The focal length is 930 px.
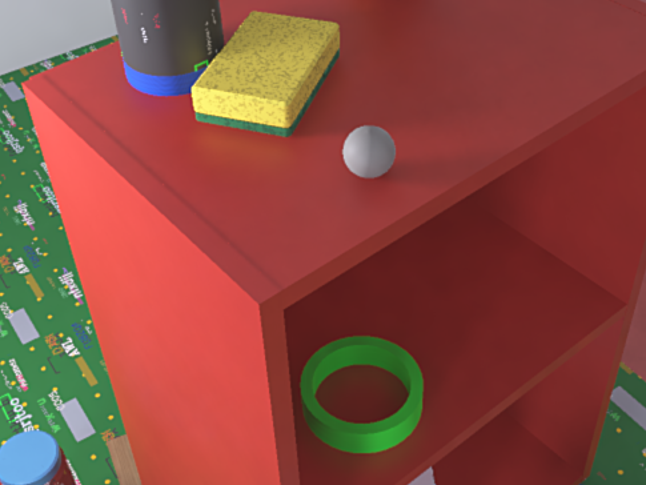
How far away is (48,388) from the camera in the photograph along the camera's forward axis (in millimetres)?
1106

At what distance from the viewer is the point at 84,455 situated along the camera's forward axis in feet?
3.403

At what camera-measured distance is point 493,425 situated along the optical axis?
102.9 centimetres

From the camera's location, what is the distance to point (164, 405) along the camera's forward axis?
2.342ft

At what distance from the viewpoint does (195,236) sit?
1.637 ft

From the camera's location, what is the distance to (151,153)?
0.554 m

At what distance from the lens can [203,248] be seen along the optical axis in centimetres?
49.2

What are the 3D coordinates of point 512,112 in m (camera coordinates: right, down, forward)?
(0.116, -0.080, 0.571)

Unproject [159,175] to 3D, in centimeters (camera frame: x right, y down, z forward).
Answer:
(-9.5, -3.9, 53.9)

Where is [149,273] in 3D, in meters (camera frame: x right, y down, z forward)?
(-0.109, 0.020, 0.584)

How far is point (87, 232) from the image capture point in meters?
0.659

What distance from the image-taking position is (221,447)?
2.093 ft
